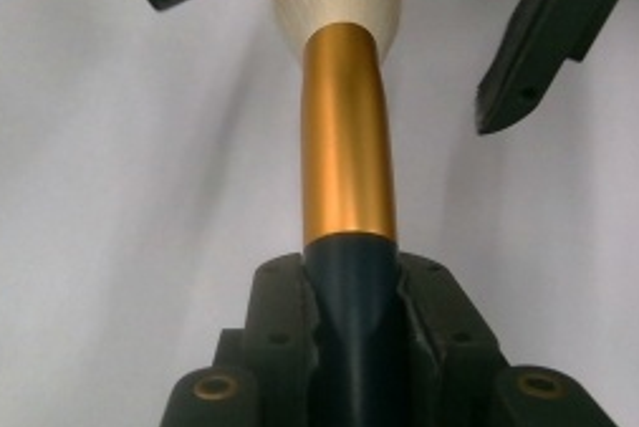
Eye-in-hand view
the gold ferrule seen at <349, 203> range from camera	8 cm
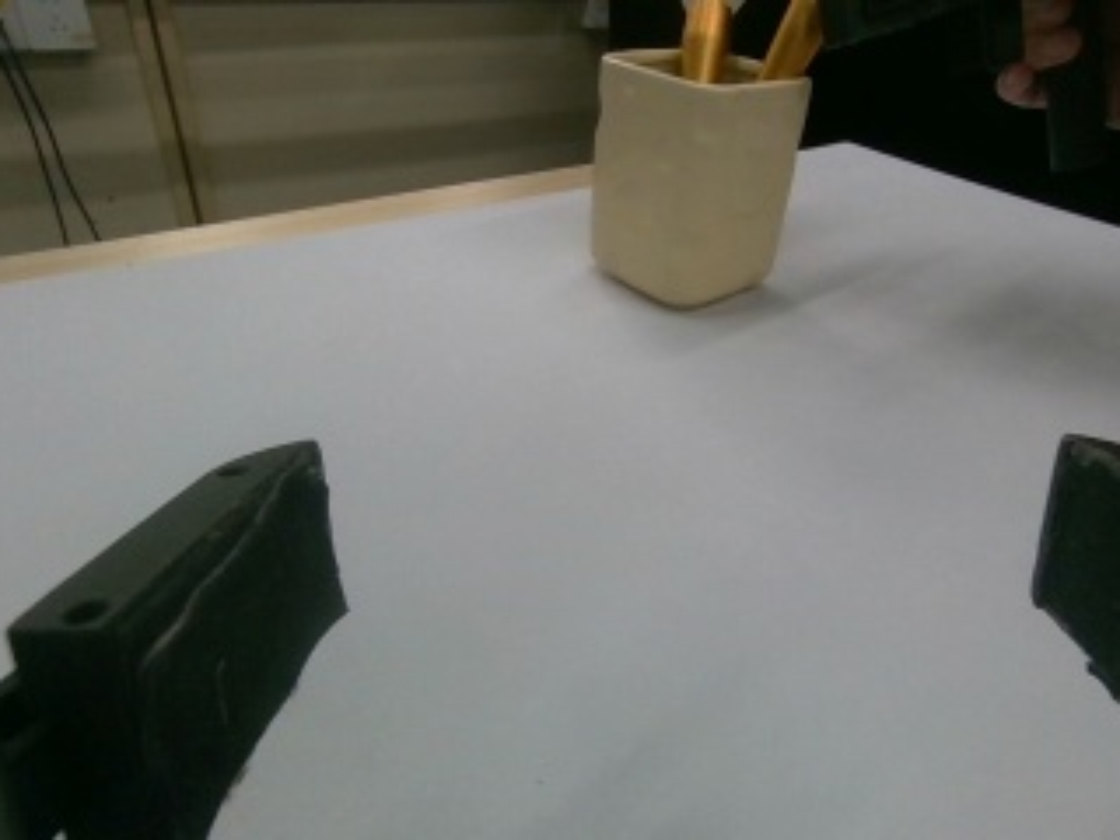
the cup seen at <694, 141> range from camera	33 cm
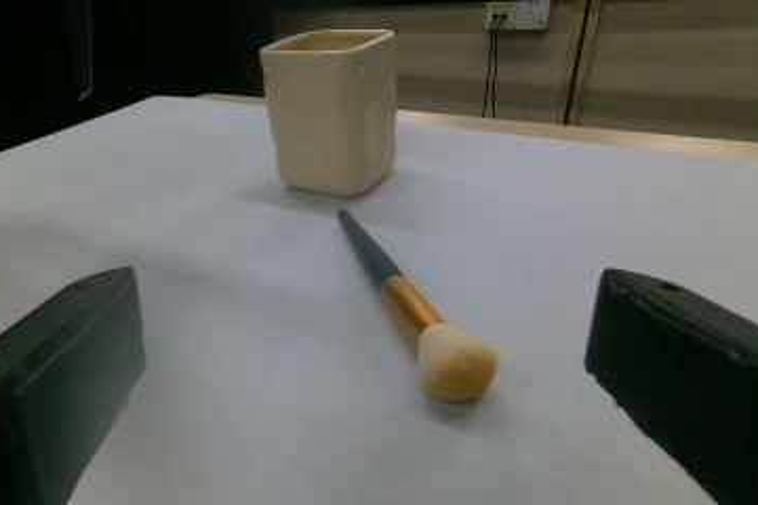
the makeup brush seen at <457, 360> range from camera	18 cm
